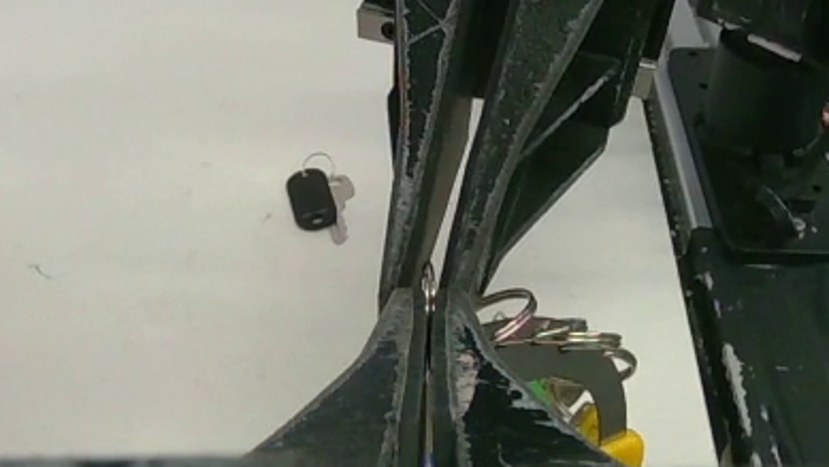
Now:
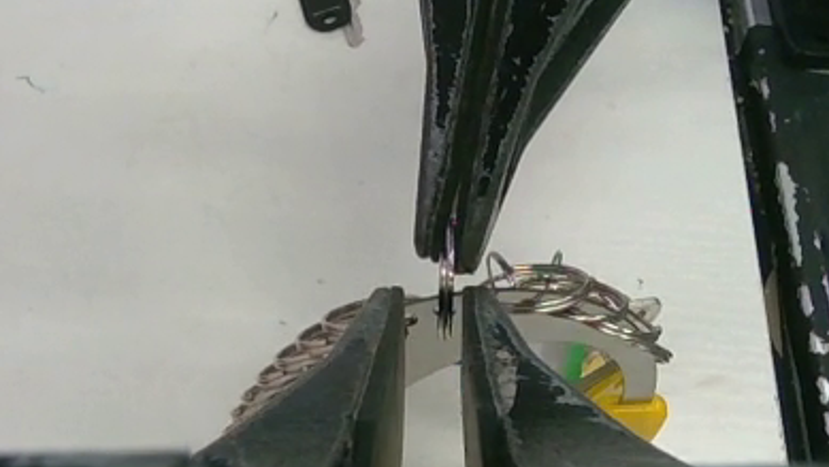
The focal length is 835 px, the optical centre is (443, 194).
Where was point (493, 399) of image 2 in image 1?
[449, 403]
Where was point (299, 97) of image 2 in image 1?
[287, 286]
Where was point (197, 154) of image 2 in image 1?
[189, 335]
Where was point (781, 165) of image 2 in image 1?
[727, 346]
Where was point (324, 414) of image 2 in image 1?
on the gripper
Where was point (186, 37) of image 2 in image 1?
[186, 234]
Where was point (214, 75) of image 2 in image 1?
[210, 266]
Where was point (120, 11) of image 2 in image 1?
[128, 211]
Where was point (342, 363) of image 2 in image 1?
on the gripper
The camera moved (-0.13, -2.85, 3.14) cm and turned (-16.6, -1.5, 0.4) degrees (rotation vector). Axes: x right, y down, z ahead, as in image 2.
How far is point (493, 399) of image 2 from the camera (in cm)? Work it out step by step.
Match in image 1: (449, 403)
Lens distortion: small
Corrected for the turn = (449, 403) rotated by (16.6, 1.5, -0.4) degrees = (471, 157)
Shift in y = 157 - 399 = -242 px
Pixels from centre = 157 - 194 = -37 px
Depth = (focal length * move down - pixels from centre * move ahead) / shift = (835 * (-2.85) - (-37) * 3.14) / (-242) = (-2379.75 - (-116.18)) / (-242) = -2263.57 / (-242) = 9.4 cm
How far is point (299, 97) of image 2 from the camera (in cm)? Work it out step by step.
Match in image 1: (287, 286)
Lens distortion: small
Corrected for the turn = (287, 286) rotated by (16.6, 1.5, -0.4) degrees = (308, 43)
Shift in y = 43 - 97 = -54 px
Pixels from centre = 43 - 194 = -151 px
Depth = (focal length * move down - pixels from centre * move ahead) / shift = (835 * (-2.85) - (-151) * 3.14) / (-54) = (-2379.75 - (-474.14)) / (-54) = -1905.61 / (-54) = 35.3 cm
